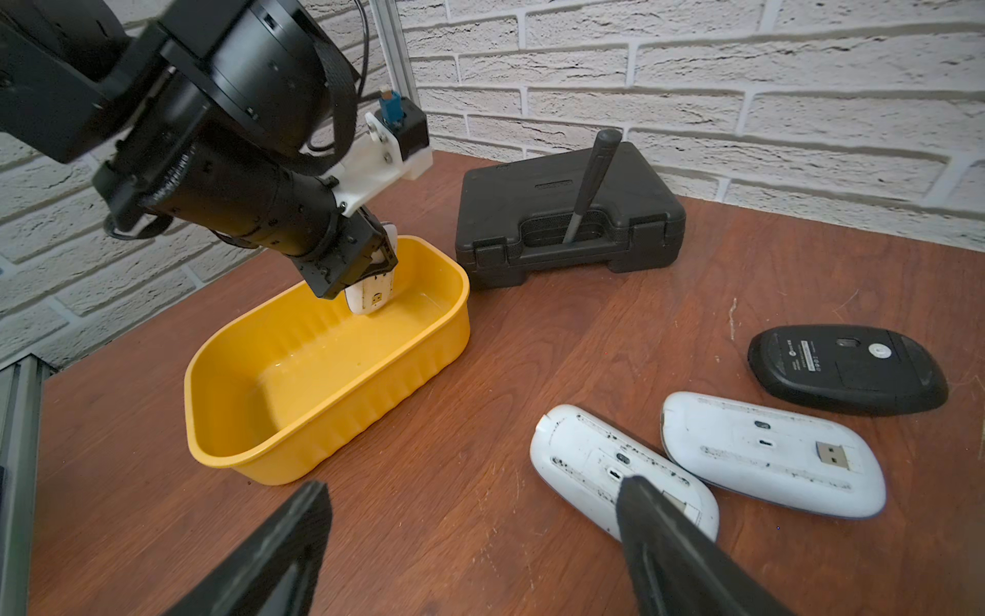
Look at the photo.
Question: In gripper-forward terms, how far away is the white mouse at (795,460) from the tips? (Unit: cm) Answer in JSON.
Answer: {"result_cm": 8.6}

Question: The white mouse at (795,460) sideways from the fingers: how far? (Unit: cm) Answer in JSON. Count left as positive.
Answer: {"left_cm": -19.2}

